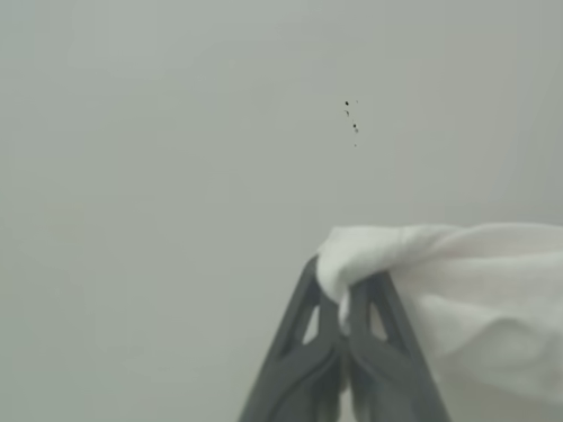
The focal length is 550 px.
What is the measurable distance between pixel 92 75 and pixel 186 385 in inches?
12.67

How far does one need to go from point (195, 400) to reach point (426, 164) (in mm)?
351

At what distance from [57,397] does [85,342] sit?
61 millimetres

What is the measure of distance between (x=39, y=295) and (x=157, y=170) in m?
0.17

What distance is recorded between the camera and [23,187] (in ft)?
1.86

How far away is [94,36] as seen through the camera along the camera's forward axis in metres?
0.56

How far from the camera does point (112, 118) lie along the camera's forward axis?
1.874 ft

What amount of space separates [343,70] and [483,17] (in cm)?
16.6

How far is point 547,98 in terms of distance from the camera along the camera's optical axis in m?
0.59

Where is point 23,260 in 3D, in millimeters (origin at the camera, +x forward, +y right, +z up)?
(570, -246, -49)

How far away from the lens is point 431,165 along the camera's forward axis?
594mm

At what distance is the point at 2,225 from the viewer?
1.860 ft

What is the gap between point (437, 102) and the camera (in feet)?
1.94

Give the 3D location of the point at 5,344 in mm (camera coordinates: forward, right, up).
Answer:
(571, -265, -131)

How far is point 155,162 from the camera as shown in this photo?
57.6cm

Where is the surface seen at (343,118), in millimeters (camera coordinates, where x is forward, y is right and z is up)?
(587, 67, 98)

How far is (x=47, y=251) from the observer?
1.875ft

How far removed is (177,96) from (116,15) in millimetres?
91
